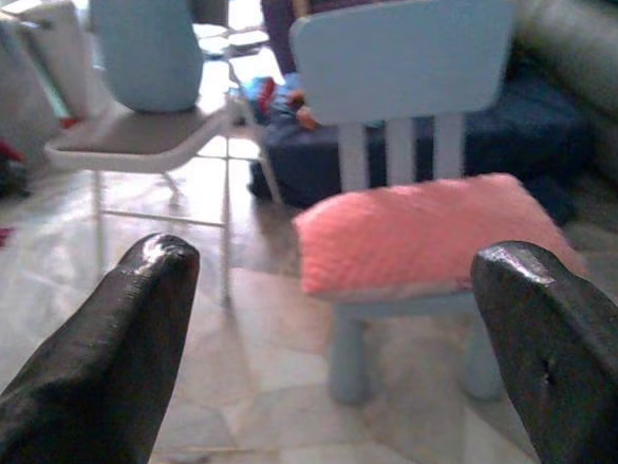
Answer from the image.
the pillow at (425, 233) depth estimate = 663 mm.
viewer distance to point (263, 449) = 812 mm.
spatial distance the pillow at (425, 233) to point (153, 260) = 616 mm.
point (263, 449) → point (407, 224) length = 507 mm.
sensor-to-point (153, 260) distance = 84 mm.
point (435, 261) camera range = 631 mm.
